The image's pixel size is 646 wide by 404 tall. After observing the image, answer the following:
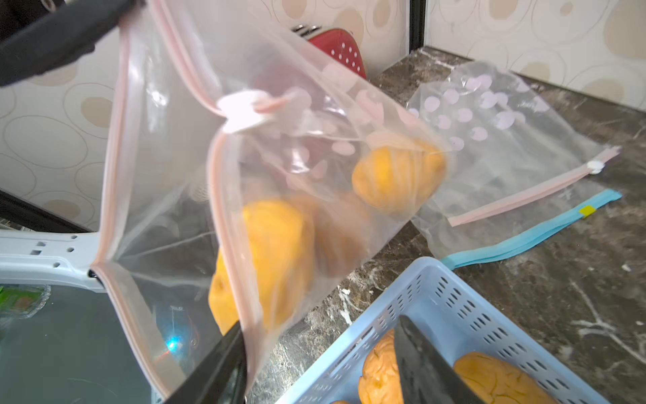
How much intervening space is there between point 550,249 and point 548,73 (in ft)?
1.258

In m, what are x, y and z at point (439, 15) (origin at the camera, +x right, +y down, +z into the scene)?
(0.307, -0.452, 0.589)

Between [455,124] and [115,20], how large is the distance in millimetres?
408

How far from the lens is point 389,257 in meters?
0.340

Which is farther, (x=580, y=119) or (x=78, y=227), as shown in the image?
(x=78, y=227)

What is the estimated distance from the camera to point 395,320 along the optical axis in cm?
28.5

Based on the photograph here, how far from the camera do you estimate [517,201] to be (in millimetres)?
303

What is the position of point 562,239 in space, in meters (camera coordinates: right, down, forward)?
(0.310, 0.047, 0.290)

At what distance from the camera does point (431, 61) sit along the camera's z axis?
58.8cm

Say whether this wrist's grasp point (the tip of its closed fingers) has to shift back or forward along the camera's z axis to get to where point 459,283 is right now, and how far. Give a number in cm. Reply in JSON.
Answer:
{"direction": "forward", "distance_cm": 12.8}

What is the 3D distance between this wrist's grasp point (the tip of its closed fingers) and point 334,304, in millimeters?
246

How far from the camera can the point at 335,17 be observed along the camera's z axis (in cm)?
54.4

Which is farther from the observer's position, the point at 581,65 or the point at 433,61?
the point at 433,61

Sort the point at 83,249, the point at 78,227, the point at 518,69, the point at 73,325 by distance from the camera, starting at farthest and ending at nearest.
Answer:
the point at 78,227 → the point at 518,69 → the point at 73,325 → the point at 83,249

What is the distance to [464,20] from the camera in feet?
1.784

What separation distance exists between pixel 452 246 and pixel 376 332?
16.1 cm

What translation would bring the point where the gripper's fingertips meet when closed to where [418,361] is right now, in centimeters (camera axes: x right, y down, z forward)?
(3.0, -0.3, -2.3)

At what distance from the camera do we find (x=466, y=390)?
60 millimetres

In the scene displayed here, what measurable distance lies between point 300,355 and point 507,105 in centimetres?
46.2

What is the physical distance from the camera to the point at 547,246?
0.953 ft

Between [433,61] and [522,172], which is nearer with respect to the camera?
[522,172]

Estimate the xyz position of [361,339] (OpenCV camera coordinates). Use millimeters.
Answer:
(43, 142, 247)

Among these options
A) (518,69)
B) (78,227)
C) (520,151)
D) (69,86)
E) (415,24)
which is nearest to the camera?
(520,151)

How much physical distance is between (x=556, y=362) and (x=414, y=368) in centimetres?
19.5

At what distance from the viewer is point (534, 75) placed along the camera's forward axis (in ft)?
1.564

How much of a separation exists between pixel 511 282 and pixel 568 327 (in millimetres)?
58

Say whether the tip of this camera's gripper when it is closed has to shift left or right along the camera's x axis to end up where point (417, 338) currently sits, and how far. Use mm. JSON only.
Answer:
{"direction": "right", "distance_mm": 32}
